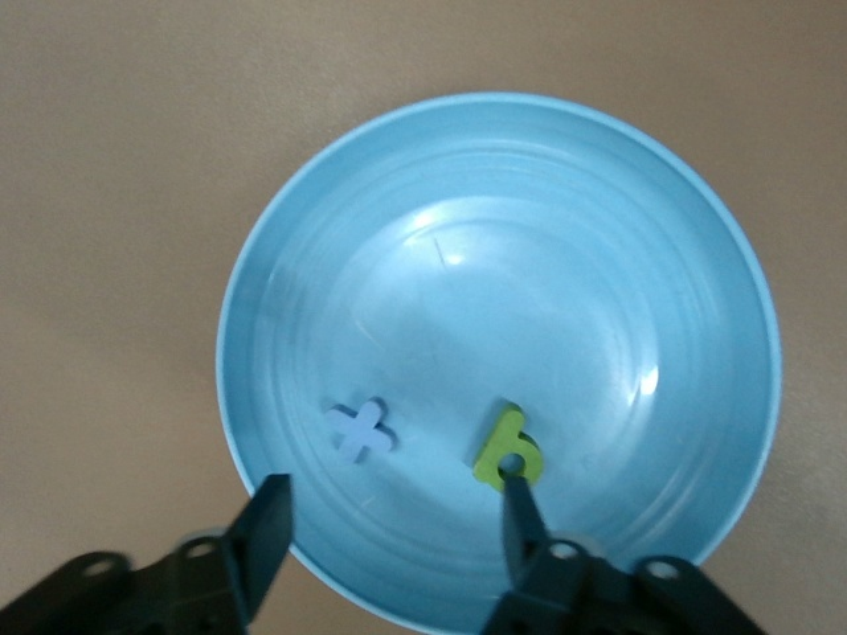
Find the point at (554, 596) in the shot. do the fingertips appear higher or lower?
higher
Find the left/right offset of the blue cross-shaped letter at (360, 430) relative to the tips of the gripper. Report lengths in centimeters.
1.7 centimeters left
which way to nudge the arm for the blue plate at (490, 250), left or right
right
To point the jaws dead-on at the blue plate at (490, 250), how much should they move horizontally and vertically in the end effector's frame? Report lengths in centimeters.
3.4 centimeters right, 8.7 centimeters up
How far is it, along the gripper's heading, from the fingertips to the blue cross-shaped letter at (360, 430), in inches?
1.8 inches
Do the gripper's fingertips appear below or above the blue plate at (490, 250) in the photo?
below
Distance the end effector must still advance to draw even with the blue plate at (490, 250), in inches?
1.6 inches
